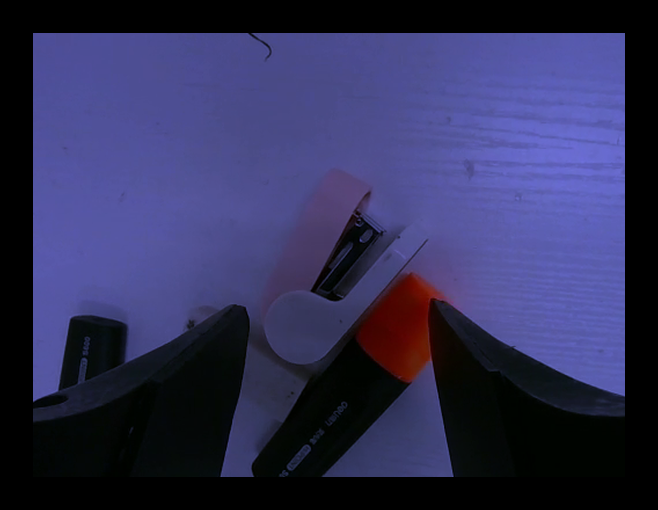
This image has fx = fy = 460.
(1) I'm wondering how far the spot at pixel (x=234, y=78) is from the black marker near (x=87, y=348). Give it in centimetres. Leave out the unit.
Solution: 12.6
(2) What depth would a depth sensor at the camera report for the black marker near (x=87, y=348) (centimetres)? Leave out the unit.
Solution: 19.4
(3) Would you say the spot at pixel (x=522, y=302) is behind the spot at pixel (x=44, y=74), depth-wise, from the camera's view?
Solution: No
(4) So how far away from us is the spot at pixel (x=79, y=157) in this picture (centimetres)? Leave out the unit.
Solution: 20.2
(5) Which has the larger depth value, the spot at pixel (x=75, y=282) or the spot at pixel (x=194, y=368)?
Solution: spot at pixel (x=75, y=282)
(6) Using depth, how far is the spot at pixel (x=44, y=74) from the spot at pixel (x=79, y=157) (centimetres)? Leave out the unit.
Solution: 3.9
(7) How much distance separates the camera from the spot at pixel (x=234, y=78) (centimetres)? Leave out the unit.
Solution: 18.4
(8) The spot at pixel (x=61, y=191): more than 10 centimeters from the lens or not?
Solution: Yes
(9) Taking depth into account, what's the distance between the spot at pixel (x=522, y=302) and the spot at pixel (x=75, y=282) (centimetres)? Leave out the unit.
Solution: 18.9
